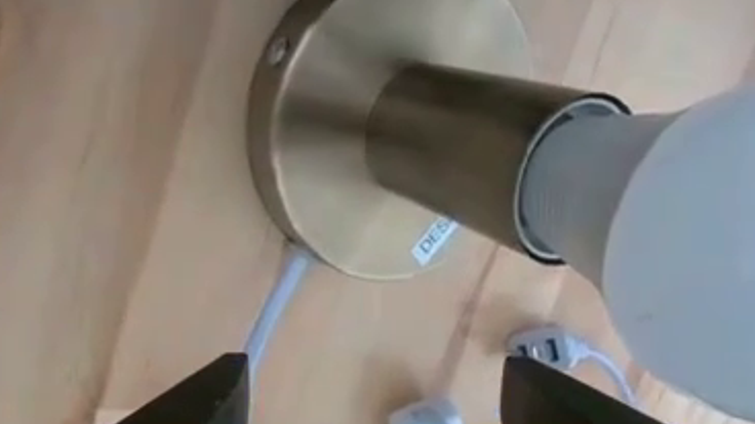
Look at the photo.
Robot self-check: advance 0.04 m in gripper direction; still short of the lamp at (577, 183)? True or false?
false
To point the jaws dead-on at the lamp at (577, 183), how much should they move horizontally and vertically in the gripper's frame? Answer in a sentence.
To line the gripper up with the lamp at (577, 183), it should move 0.036 m to the right and 0.027 m up.
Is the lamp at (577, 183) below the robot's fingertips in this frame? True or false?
False.
